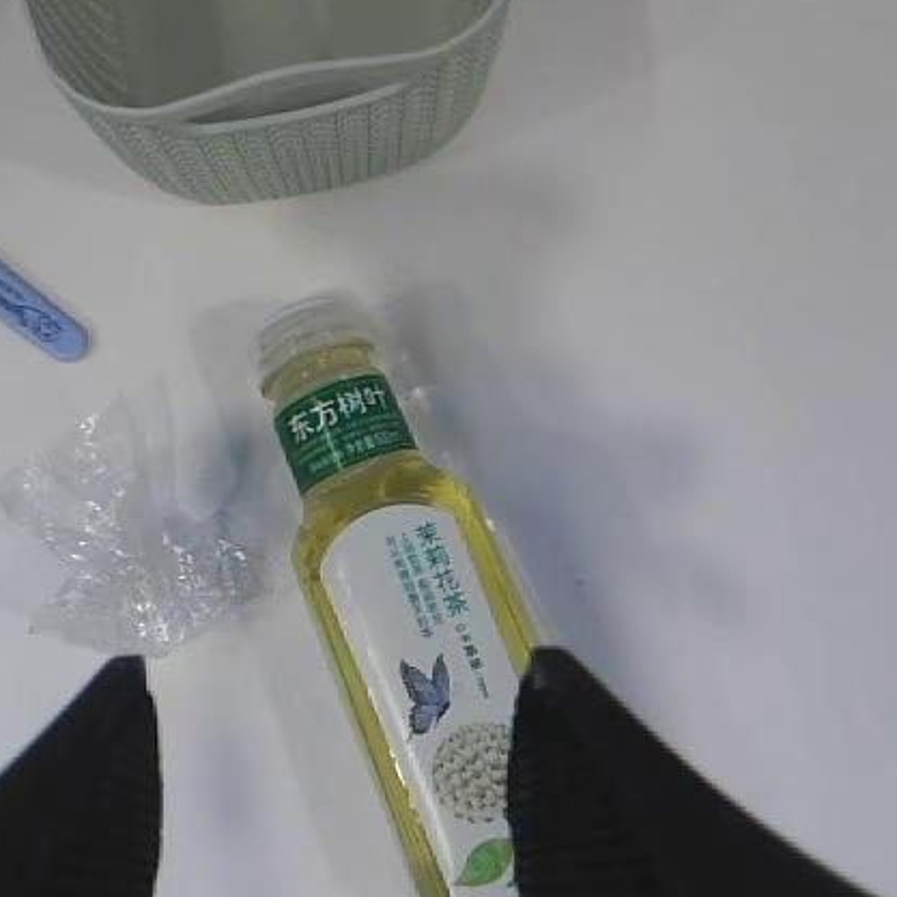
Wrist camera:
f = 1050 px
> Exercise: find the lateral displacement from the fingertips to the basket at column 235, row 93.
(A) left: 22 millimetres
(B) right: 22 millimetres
A
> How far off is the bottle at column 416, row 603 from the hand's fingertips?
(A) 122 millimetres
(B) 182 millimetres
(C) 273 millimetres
B
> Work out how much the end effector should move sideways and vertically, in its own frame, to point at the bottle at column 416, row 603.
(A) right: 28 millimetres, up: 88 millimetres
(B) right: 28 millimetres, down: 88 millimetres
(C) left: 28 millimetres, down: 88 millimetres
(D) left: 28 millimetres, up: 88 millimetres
B
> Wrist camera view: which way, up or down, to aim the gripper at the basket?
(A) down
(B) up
B
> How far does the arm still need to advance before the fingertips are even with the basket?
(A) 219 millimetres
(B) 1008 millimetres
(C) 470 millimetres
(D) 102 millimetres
A
